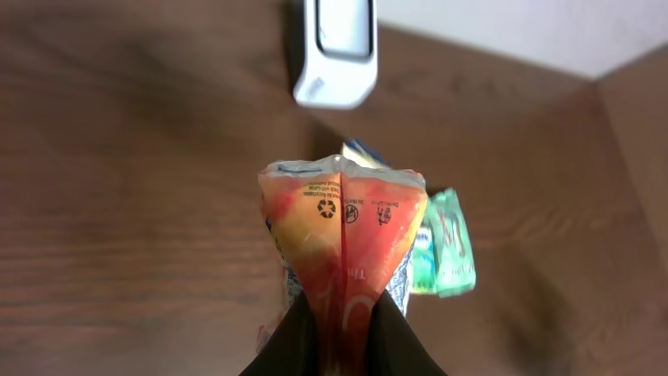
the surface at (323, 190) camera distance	3.4 inches
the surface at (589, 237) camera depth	24.9 inches
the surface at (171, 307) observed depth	10.8 inches
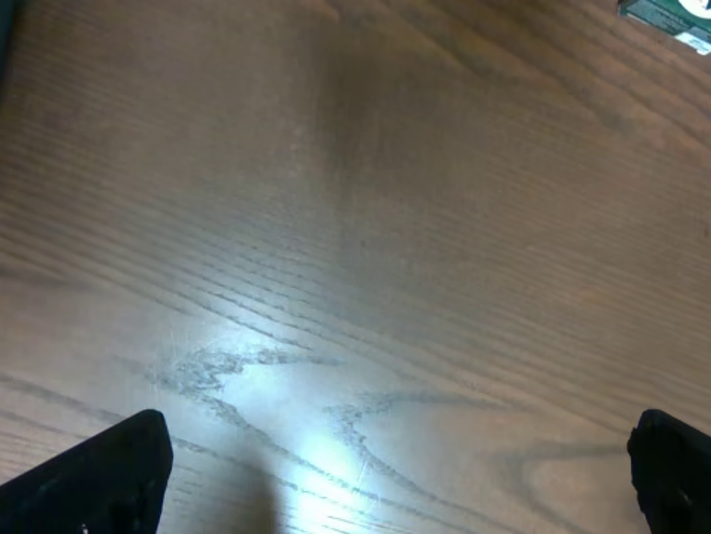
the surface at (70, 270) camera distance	10.8 inches
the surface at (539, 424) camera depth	11.8 inches
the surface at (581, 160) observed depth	10.9 inches
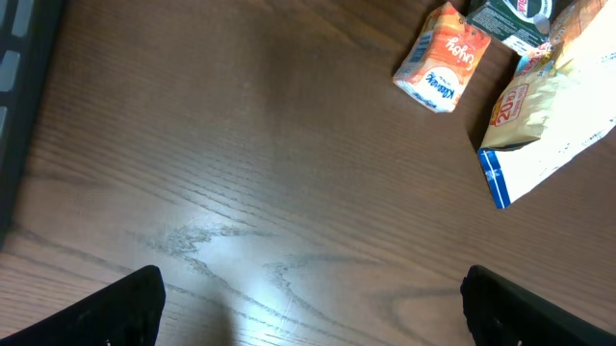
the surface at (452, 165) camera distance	11.8 inches
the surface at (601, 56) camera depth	9.8 inches
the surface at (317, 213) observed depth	11.3 inches
